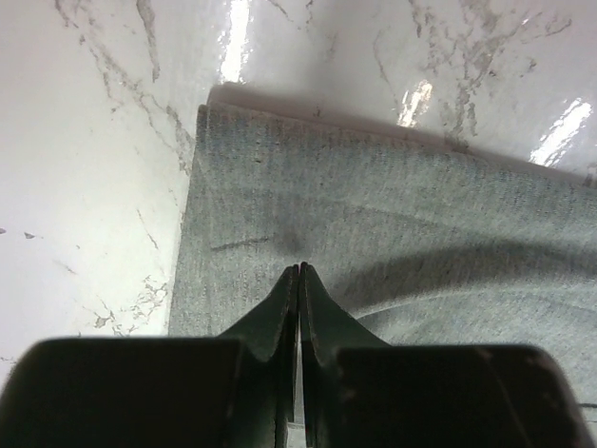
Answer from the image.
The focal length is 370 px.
In this picture, how far from the camera is the spot at pixel (111, 44)? (in mm) Leave out the unit. -> 113
Distance from camera to the spot at pixel (422, 305): does it exceed 69 millimetres? (Y/N) -> Y
Could you estimate how far the spot at pixel (279, 59) is from the camera? (in mm) Leave out the unit. -> 113
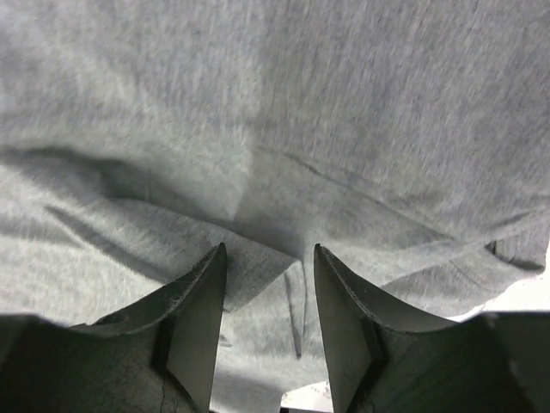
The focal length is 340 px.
In this picture, how far from the camera is the spot at pixel (364, 323)? (in mm) Leave out the unit. -> 69
Distance from camera to the spot at pixel (369, 160): does it exceed 68 millimetres? (Y/N) -> Y
Could you estimate how far the spot at pixel (87, 89) is from the camera? (in mm) Leave out the unit. -> 122
